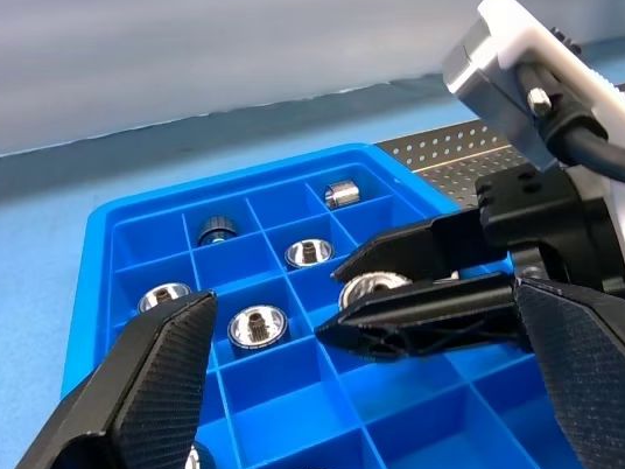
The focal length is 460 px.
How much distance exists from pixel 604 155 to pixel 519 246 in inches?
2.09

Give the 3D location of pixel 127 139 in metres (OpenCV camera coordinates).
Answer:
(-0.234, -0.120, 0.581)

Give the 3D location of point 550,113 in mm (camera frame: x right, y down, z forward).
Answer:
(56, -28, 105)

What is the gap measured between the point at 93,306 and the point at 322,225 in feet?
0.52

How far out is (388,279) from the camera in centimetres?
20.6

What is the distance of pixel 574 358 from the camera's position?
8.1 cm

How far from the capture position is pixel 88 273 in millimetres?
258

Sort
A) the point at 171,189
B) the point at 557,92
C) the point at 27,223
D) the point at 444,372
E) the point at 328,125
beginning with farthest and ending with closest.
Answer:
the point at 328,125 > the point at 27,223 > the point at 171,189 > the point at 444,372 > the point at 557,92

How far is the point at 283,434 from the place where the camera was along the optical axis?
222 mm

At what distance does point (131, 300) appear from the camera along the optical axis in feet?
0.96

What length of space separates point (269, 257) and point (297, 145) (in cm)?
25.6

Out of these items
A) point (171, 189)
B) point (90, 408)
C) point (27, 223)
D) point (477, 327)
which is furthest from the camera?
point (27, 223)

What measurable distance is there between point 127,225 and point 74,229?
0.404ft

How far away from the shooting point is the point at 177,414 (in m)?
0.08

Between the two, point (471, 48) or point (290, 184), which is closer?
point (471, 48)

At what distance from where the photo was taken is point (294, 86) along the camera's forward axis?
669 mm

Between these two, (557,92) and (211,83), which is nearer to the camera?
(557,92)

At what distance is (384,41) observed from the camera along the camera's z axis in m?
0.69

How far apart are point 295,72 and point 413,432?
0.56 metres

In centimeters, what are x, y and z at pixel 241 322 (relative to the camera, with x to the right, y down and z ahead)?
(-3.9, 4.9, 25.6)

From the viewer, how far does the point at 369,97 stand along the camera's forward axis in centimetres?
65.4

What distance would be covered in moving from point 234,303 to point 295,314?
0.118ft

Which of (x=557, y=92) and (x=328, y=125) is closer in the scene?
(x=557, y=92)
